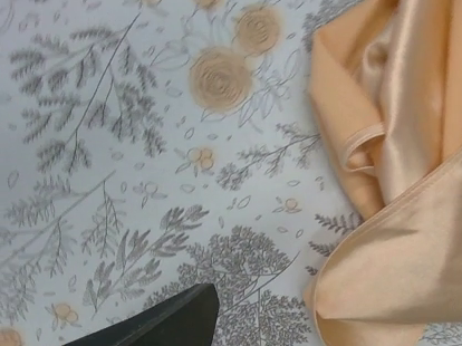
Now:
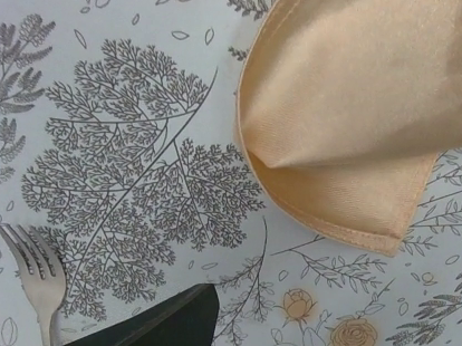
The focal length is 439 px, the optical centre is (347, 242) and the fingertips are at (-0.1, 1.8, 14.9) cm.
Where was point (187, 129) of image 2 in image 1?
[269, 284]
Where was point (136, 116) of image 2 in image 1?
[239, 271]
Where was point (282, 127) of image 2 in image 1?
[337, 296]
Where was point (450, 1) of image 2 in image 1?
[445, 249]
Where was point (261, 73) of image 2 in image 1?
[334, 264]
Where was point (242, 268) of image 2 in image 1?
out of view
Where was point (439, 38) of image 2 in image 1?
[437, 265]
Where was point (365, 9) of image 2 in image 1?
[399, 243]
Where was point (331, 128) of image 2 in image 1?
[367, 301]
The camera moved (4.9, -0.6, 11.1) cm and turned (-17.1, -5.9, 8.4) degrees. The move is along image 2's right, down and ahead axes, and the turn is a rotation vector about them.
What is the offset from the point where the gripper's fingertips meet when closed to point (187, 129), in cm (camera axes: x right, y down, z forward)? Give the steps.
Match in image 1: (269, 284)
Lens distortion: small
Without the rotation = (269, 284) rotated by (17.1, 5.9, -8.4) degrees = (312, 160)
Shift in x = 312 - 187 = 125 px
Pixels from centre = 312 - 347 = -35 px
Depth = (focal length × move right - pixels from centre × move ahead) / shift = (439 × 4.9 - (-35) × 11.1) / 125 = (2151.1 - (-388.5)) / 125 = 2539.6 / 125 = 20.3 cm
Right of the camera = (x - centre x) × depth / focal length = (187 - 347) × 20.3 / 439 = -7.4 cm
Down from the camera = (y - centre y) × depth / focal length = (129 - 242) × 20.3 / 439 = -5.2 cm
From the fingertips = (right, down, depth) - fingertips = (-7.4, -5.2, 20.3) - (-0.1, 1.8, 14.9) = (-7.3, -7.0, 5.4) cm
Would closing now pinch that exact spot? no
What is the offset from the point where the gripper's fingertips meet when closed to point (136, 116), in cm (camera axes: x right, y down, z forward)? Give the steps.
Match in image 1: (239, 271)
Lens distortion: small
Without the rotation = (239, 271) rotated by (17.1, 5.9, -8.4) degrees = (280, 152)
Shift in x = 280 - 136 = 144 px
Pixels from centre = 280 - 347 = -67 px
Depth = (focal length × move right - pixels from centre × move ahead) / shift = (439 × 4.9 - (-67) × 11.1) / 144 = (2151.1 - (-743.7)) / 144 = 2894.8 / 144 = 20.1 cm
Right of the camera = (x - centre x) × depth / focal length = (136 - 347) × 20.1 / 439 = -9.7 cm
Down from the camera = (y - centre y) × depth / focal length = (116 - 242) × 20.1 / 439 = -5.8 cm
From the fingertips = (right, down, depth) - fingertips = (-9.7, -5.8, 20.1) - (-0.1, 1.8, 14.9) = (-9.6, -7.6, 5.2) cm
Would closing now pinch that exact spot? no
